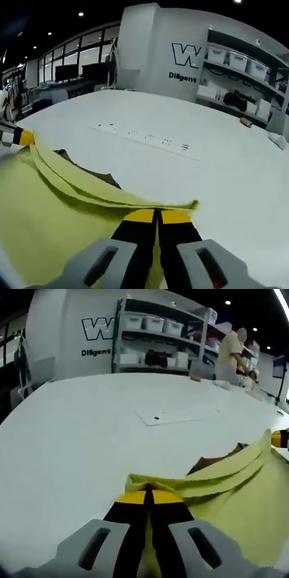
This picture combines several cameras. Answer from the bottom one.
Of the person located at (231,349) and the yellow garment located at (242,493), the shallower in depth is the yellow garment.
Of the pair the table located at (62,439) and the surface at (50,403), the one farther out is the surface at (50,403).
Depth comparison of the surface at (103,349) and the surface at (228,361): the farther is the surface at (103,349).
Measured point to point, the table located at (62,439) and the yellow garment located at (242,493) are 11.2 inches apart.
